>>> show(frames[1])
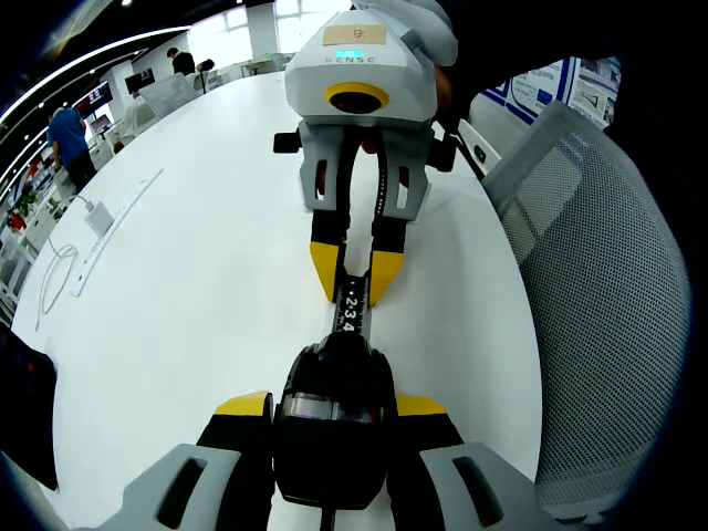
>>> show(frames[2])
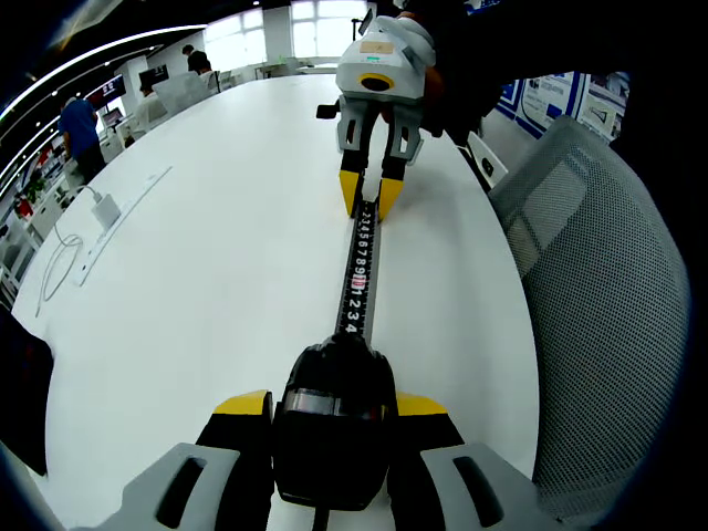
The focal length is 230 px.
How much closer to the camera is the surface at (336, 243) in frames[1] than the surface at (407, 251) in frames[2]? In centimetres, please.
5.8 centimeters
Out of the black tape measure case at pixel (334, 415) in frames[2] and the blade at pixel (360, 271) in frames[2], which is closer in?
The black tape measure case
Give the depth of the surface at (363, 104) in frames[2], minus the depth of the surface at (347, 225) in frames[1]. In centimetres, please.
2.5 centimeters
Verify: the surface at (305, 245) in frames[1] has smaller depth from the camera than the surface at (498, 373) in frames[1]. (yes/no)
No
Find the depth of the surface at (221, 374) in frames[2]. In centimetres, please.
Around 15.0 centimeters
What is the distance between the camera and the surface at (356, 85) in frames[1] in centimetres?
Around 7.5 centimeters
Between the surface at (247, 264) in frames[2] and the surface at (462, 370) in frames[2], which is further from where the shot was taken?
The surface at (247, 264) in frames[2]
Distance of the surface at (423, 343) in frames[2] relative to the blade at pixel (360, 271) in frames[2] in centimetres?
Around 7.8 centimeters
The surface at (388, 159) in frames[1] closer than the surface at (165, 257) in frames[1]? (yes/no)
Yes
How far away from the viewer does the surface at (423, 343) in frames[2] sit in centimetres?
Around 16.8 centimeters
